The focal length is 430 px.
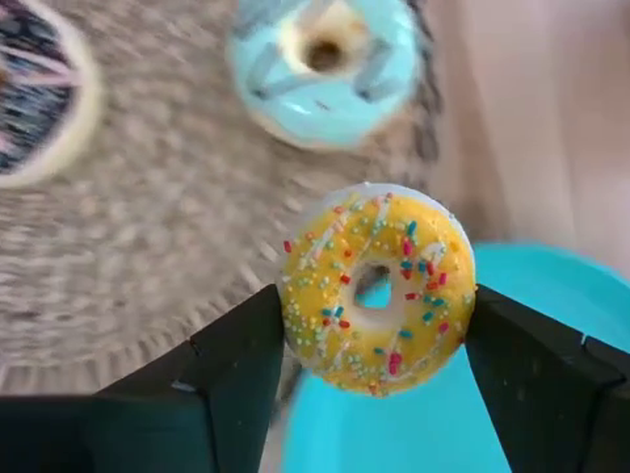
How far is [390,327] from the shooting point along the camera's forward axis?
94 mm

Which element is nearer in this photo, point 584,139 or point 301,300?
point 301,300

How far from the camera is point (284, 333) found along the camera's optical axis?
0.099 meters

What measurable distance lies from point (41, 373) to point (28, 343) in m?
0.015

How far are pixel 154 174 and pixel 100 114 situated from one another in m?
0.038

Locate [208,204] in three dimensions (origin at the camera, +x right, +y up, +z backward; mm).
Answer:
(-50, 15, -207)

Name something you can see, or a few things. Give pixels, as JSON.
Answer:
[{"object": "yellow sprinkled donut", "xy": [376, 289]}]

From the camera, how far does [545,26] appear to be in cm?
21.3

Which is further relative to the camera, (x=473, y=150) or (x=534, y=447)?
(x=473, y=150)

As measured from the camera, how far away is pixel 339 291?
0.094 metres

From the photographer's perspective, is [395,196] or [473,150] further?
[473,150]

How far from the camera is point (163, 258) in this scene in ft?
0.675

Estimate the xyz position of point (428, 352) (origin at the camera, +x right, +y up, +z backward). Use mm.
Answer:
(25, -25, -91)

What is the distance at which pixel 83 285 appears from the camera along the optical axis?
0.206 m

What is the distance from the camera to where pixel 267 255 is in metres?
0.206

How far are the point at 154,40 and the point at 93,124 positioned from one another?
0.052m

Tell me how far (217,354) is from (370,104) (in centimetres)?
13.7

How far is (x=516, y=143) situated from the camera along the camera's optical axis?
21.0 cm
